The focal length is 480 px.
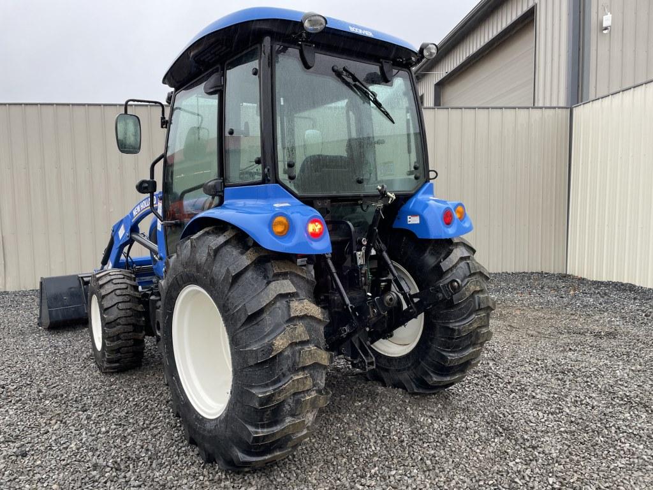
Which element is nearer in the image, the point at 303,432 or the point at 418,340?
the point at 303,432

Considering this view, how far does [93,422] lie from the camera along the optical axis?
9.39ft

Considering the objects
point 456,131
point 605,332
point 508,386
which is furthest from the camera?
point 456,131

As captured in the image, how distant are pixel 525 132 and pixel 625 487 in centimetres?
691

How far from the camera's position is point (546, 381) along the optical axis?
11.3ft

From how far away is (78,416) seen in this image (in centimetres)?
295

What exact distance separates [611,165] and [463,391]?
17.8 feet

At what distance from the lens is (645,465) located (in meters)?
2.34

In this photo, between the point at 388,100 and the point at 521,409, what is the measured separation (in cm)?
210

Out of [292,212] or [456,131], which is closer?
[292,212]

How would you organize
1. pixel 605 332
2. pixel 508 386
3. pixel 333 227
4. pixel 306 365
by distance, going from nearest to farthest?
pixel 306 365 < pixel 333 227 < pixel 508 386 < pixel 605 332

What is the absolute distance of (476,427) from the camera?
274 cm

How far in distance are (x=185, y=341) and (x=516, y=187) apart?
6.99 m

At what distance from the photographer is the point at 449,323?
2799 mm

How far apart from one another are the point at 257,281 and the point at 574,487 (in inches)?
67.4

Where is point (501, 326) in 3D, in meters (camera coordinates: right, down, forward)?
(1.89, 0.88, 5.13)

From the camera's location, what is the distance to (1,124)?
699 cm

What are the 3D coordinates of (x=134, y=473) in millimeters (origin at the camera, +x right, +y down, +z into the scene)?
(-939, 1113, 2322)

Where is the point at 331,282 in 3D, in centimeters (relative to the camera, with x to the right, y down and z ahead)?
(3, 22, 270)

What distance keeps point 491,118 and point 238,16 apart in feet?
21.4

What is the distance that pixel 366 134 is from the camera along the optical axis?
2854 mm

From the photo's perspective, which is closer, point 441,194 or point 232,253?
point 232,253

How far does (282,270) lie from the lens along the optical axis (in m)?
2.16
